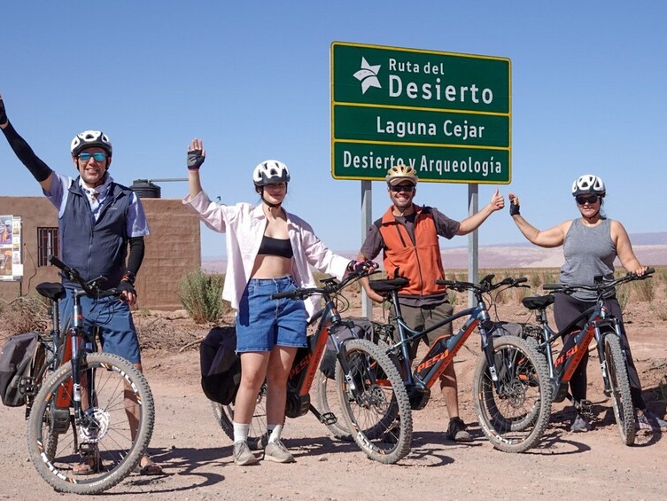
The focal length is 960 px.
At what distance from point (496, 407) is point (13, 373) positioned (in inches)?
138

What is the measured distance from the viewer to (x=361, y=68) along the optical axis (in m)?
10.8

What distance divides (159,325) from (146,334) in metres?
2.29

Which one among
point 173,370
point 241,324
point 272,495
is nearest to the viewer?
point 272,495

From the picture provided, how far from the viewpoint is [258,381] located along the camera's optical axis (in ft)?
21.6

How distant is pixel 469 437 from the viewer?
742 cm

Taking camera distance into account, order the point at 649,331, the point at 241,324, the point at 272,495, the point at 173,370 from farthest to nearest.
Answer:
1. the point at 649,331
2. the point at 173,370
3. the point at 241,324
4. the point at 272,495

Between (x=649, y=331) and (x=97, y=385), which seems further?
(x=649, y=331)

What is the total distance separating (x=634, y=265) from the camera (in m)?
7.76

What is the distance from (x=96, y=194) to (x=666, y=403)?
5.35 m

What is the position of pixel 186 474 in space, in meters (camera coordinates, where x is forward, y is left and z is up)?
(6.23, 0.96, -1.46)

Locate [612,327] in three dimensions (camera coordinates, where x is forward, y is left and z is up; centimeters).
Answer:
(744, -217, -60)

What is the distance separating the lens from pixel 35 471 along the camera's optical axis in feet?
21.0

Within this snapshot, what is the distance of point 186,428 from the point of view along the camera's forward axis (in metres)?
8.30

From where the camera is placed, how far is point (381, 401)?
6.72 meters

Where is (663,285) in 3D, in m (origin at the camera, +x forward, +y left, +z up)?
(36.22, -12.50, -1.34)

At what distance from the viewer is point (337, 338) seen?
6.84 m

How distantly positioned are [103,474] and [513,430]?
10.1 feet

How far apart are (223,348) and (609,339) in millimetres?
2921

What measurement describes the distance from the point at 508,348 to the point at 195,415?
3418 mm

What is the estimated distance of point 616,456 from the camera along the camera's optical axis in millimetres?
6901

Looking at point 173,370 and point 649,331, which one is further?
point 649,331

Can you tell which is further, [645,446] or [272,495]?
[645,446]
